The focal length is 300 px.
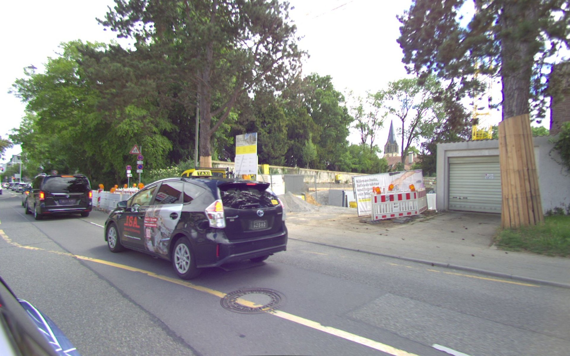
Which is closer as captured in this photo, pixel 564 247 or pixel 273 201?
pixel 273 201

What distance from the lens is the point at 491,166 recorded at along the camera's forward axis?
1248 centimetres

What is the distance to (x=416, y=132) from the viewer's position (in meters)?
72.2

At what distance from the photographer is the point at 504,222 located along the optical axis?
414 inches

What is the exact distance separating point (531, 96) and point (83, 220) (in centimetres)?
1579

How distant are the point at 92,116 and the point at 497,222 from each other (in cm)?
2906

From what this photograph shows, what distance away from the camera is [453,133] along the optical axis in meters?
70.7

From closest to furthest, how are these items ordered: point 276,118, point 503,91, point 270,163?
1. point 503,91
2. point 270,163
3. point 276,118

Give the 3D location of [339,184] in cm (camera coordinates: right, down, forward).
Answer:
(858, 103, 4330)

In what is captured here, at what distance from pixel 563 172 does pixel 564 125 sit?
167cm

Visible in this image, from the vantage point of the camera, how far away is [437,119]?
75916 mm

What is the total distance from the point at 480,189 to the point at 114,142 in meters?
27.2

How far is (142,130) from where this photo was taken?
25673 millimetres

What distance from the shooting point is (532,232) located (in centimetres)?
753

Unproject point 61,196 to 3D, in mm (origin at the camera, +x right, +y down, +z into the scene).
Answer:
(-8757, 753, 11862)

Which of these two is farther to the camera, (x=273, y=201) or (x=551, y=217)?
(x=551, y=217)

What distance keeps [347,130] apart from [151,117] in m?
38.1

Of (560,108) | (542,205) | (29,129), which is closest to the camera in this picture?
(542,205)

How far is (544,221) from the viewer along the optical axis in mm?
7863

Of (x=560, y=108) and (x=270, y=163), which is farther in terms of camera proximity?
(x=270, y=163)

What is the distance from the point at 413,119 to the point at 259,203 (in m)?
74.2

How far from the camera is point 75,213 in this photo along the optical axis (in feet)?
41.6

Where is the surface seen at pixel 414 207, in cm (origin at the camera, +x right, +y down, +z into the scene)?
(537, 118, 1183)
